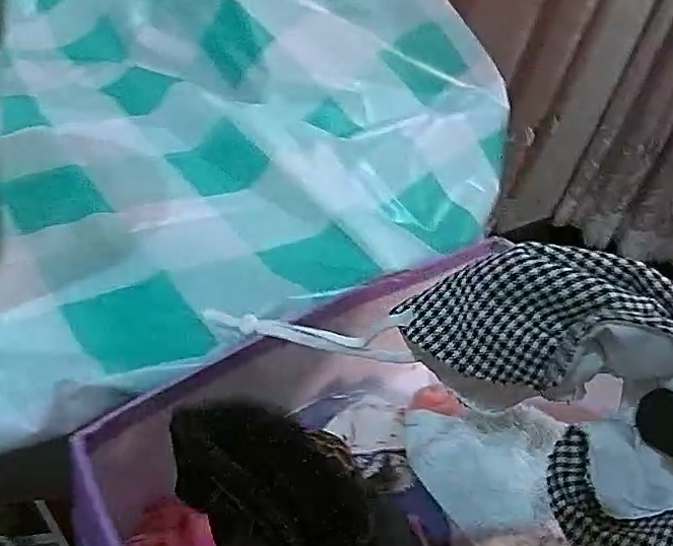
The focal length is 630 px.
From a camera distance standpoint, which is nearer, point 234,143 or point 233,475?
point 233,475

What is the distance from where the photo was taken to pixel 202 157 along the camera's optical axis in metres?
0.40

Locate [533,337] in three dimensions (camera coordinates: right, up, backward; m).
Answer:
(0.062, -0.019, -0.190)

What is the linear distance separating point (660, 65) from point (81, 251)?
1.54m

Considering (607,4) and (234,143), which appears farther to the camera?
(607,4)

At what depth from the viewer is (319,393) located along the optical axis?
34.8 cm

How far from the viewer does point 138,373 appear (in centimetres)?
24.2

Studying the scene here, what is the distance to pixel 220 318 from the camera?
28.3cm

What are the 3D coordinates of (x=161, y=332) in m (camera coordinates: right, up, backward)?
(-0.077, -0.025, -0.267)

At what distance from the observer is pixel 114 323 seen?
26.4cm

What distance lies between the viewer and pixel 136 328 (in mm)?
265

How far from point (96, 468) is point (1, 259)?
12.5 cm

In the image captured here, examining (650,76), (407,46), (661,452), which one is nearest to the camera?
(661,452)

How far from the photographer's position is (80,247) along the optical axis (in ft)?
0.98

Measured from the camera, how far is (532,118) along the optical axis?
1.19m

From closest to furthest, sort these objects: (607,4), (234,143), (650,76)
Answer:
(234,143), (607,4), (650,76)

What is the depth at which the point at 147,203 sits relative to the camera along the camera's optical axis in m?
0.34

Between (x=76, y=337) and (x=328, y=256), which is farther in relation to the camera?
(x=328, y=256)

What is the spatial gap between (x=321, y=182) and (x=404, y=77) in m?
0.14

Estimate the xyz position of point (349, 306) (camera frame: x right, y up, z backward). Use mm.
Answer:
(7, -17, -313)

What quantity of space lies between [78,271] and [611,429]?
240 millimetres

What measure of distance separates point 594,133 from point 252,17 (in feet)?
4.57

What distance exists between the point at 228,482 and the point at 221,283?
20.2cm
